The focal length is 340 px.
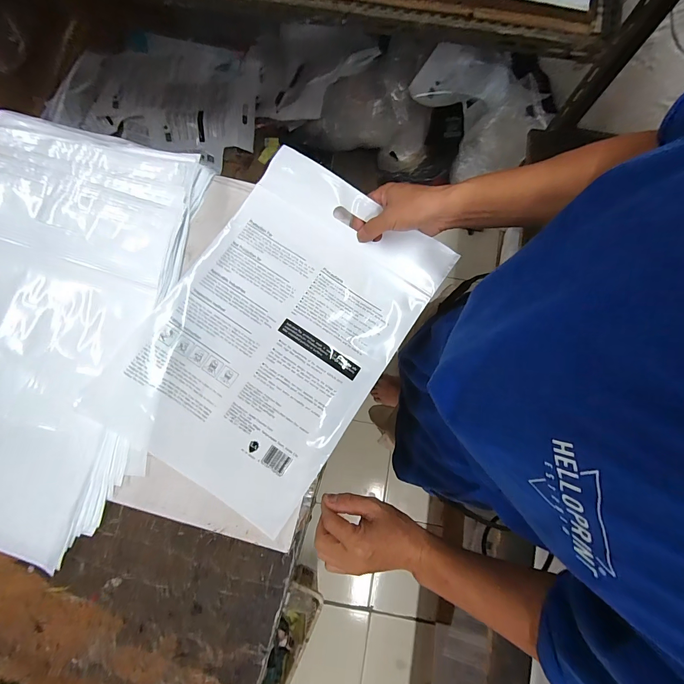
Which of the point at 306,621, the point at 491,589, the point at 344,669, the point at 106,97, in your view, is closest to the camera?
the point at 491,589

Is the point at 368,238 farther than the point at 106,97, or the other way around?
the point at 106,97

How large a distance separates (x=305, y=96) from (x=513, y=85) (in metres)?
0.771

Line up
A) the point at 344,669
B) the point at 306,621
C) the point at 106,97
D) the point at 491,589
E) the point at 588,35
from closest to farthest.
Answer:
1. the point at 491,589
2. the point at 588,35
3. the point at 306,621
4. the point at 344,669
5. the point at 106,97

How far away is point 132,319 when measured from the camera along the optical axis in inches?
17.22

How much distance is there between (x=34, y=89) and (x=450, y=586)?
103.14 inches

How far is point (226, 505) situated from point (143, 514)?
0.108 m

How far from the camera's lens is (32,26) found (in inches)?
58.69

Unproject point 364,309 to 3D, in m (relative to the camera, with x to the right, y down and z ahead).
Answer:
(0.031, -0.045, 0.464)

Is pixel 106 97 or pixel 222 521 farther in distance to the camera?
pixel 106 97

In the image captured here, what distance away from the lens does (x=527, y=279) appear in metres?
0.288

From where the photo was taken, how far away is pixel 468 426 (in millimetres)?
282

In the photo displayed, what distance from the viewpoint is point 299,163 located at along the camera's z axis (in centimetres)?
47.0

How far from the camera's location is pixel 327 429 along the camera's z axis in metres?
0.433

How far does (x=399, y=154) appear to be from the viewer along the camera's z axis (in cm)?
131.6

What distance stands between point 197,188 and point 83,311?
0.228 metres

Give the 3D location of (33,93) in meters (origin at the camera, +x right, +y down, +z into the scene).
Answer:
(-1.563, -1.257, 1.699)

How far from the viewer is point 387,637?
44.31 inches

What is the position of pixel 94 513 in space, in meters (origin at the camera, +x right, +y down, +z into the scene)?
(-0.317, 0.220, 0.429)

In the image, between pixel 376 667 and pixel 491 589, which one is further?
pixel 376 667

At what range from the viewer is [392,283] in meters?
0.467

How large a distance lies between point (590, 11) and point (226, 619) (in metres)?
1.237

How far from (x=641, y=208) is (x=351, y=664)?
5.405ft
